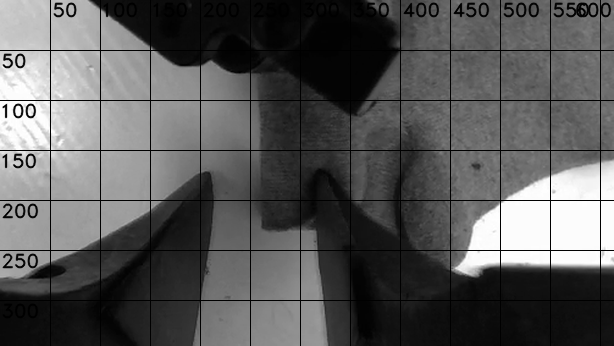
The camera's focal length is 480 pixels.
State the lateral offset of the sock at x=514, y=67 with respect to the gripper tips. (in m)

0.085 metres to the right

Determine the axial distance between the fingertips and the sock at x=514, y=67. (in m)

0.039 metres

